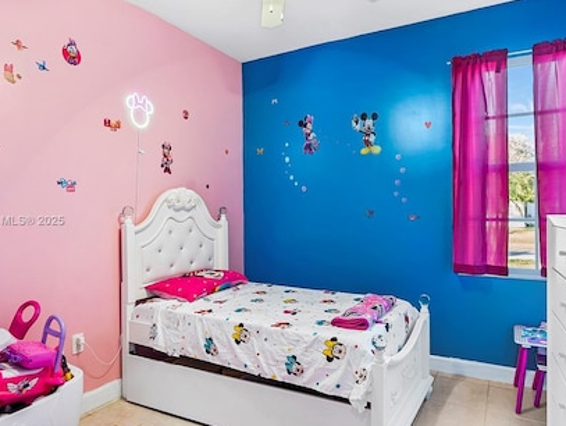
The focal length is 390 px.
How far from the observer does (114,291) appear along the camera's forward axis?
2.83 meters

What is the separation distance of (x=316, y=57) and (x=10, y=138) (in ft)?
7.67

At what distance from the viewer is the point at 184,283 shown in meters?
2.86

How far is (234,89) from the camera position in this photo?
12.8 feet

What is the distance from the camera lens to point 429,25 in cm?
292

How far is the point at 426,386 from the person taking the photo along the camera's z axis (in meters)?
2.40

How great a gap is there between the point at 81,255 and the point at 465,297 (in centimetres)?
270

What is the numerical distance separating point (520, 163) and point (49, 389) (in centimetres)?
315

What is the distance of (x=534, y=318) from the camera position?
8.31ft

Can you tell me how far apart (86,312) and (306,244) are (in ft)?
5.76

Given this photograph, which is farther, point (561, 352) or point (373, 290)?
point (373, 290)

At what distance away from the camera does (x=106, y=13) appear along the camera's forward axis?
2.79 meters

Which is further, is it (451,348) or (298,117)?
(298,117)

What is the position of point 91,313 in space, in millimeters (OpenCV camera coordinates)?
(-1232, 667, 2699)

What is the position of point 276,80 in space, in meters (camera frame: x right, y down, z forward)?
(-0.04, -1.26, 3.75)

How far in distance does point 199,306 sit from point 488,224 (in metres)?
2.08

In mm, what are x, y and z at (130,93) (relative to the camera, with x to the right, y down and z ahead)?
(-1059, -841, 2925)

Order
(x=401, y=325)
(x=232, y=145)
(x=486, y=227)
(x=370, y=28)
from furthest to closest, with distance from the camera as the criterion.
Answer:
(x=232, y=145)
(x=370, y=28)
(x=486, y=227)
(x=401, y=325)

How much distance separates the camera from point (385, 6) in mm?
2771

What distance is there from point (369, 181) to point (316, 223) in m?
0.62

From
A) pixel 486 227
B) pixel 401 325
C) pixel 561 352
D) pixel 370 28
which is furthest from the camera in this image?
pixel 370 28

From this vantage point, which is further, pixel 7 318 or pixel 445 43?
pixel 445 43

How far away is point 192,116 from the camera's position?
3.42 m
